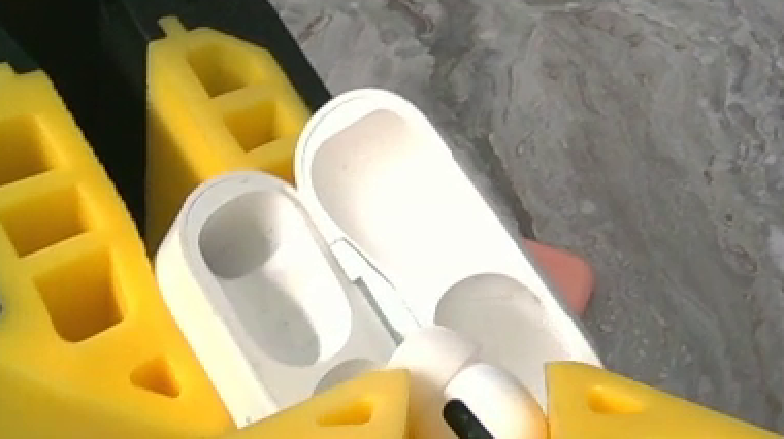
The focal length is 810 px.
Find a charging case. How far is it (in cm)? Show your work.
Pixel: (296, 285)
Edges: (220, 394), (495, 214)
Apparent span = sqrt((495 - 220)^2 + (394 - 214)^2) = 329 px
Actual span: about 4.2 cm
Depth = focal length * actual span / apparent span = 810 * 4.2 / 329 = 10.3 cm
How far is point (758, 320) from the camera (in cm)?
43.6
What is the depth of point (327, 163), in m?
0.11
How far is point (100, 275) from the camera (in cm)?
10.9
